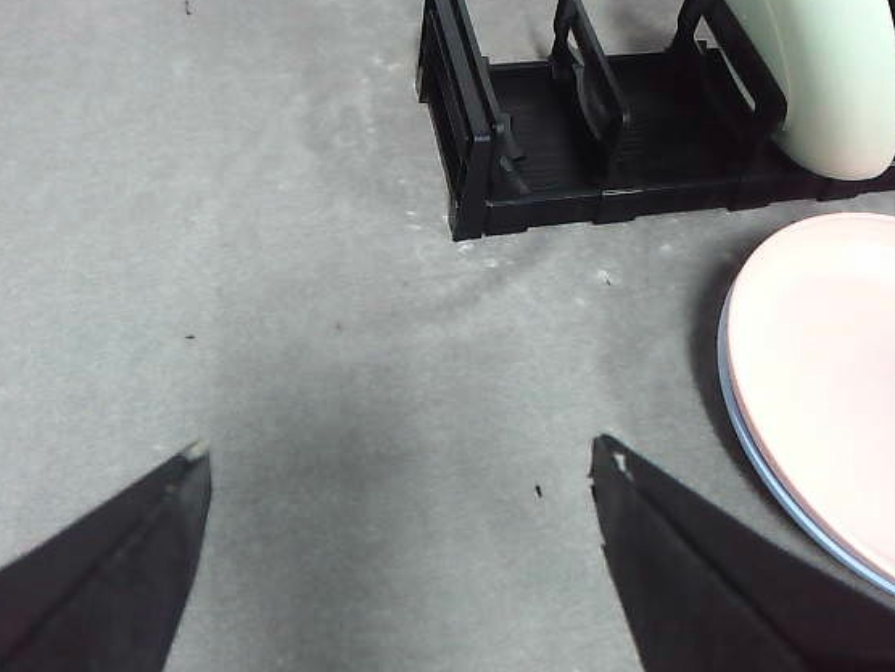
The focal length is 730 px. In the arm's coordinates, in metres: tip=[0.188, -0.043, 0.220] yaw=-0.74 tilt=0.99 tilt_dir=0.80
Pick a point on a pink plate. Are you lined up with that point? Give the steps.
Pink plate: at (815, 332)
Going straight down, the gripper lands at: (387, 668)
Offset right in the image ≈ 0.215 m
Offset up in the image ≈ 0.150 m
Image right, in the arm's axes = (cos(yaw), sin(yaw)) = (cos(-0.74), sin(-0.74)) = (0.738, -0.674)
Image up, in the arm's axes = (-sin(yaw), cos(yaw)) = (0.674, 0.738)
Move = offset right × image right + offset up × image up = 0.215 × (0.738, -0.674) + 0.150 × (0.674, 0.738) = (0.260, -0.034) m
New position = tip + move = (0.188, -0.043) + (0.260, -0.034) = (0.448, -0.077) m
Distance to move = √(0.260² + (-0.034)²) = 0.262 m
Lined up (within 0.02 m)? 0.262 ≥ 0.02, so no
